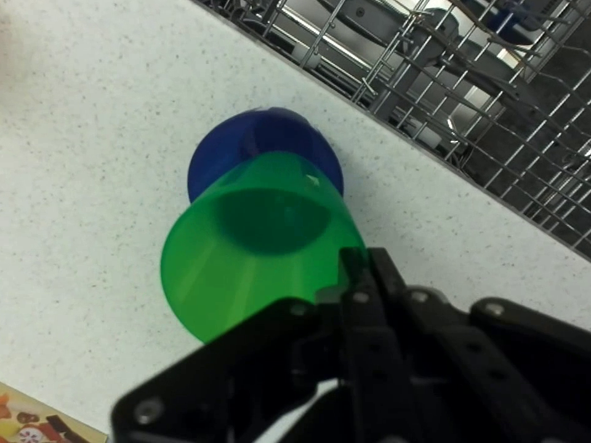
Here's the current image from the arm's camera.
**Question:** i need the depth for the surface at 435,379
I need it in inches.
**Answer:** Around 3.9 in.

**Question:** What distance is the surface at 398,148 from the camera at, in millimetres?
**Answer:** The surface at 398,148 sits about 290 mm away.

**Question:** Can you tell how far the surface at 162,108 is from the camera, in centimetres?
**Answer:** About 28.6 cm.

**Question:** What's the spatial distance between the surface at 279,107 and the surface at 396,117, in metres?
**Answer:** 0.474 m

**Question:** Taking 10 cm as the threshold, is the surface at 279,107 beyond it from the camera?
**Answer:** yes

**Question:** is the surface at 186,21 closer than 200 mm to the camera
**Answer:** no

